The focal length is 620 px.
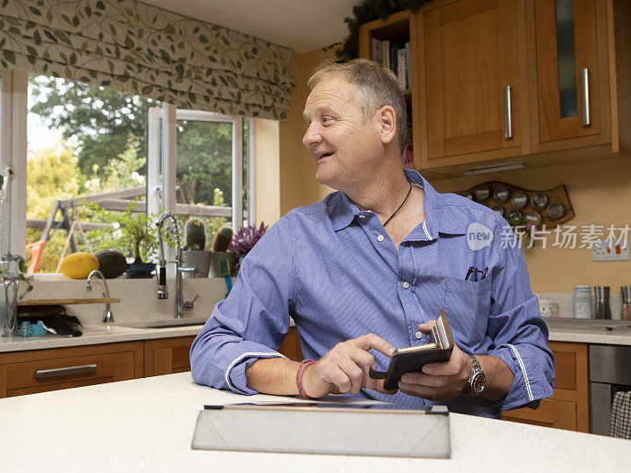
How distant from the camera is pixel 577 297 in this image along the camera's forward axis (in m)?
2.92

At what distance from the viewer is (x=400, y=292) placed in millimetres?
1182

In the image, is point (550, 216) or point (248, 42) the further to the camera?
point (248, 42)

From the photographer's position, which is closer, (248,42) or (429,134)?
(429,134)

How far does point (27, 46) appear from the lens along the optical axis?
3.03 metres

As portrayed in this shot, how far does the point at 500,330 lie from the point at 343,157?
47 cm

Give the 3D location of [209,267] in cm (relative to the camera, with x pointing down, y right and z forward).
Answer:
(18, -62, 365)

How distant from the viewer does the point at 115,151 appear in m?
3.61

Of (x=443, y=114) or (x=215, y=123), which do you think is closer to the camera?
(x=443, y=114)

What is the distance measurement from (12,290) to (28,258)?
90 cm

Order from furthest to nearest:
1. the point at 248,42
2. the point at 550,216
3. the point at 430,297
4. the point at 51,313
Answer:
the point at 248,42
the point at 550,216
the point at 51,313
the point at 430,297

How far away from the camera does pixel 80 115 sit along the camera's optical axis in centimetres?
346

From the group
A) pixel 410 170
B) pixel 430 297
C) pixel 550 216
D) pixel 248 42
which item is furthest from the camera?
pixel 248 42

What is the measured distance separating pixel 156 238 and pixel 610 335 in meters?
2.36

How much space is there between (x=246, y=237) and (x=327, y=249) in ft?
8.59

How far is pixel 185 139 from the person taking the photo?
3944 mm

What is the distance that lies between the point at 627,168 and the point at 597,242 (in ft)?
1.22

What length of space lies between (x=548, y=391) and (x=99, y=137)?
3045 millimetres

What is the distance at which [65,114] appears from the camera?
11.1 ft

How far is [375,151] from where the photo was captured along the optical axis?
1.33 metres

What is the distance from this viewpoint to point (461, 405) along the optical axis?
3.75 ft

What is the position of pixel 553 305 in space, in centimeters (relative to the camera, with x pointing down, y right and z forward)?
(33, 114, 298)

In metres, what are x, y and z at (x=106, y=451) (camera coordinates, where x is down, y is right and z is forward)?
(0.23, -0.23, 0.67)
